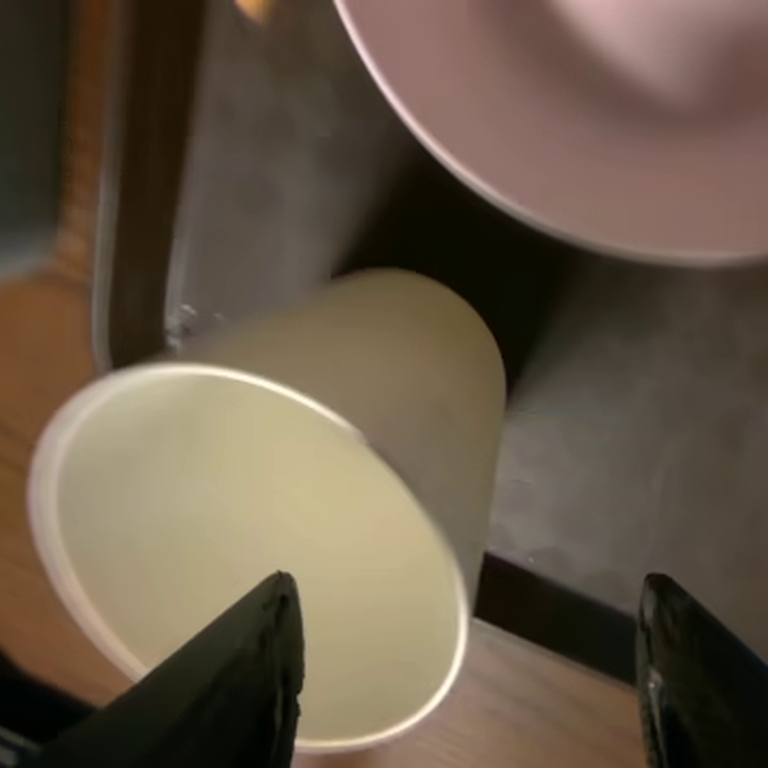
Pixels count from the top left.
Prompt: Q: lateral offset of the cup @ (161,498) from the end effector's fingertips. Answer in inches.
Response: 2.2 inches to the left

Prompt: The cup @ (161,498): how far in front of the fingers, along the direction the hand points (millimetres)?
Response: 38 millimetres

